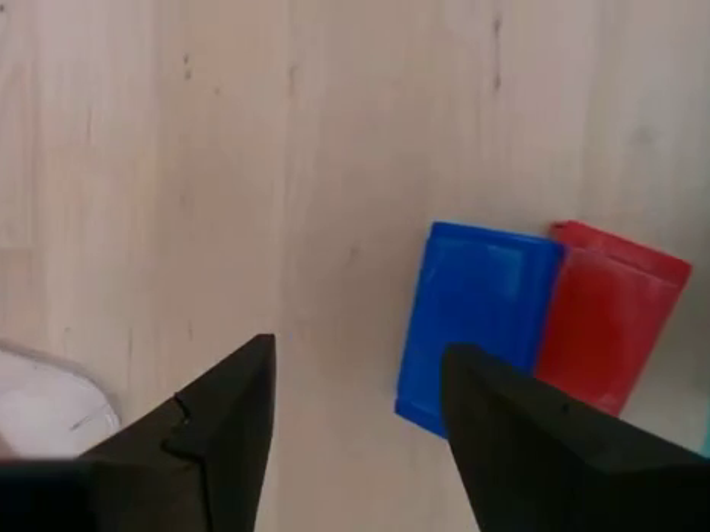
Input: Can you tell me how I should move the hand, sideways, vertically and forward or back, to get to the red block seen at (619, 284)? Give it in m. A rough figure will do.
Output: 0.07 metres right, 0.01 metres up, 0.03 metres forward.
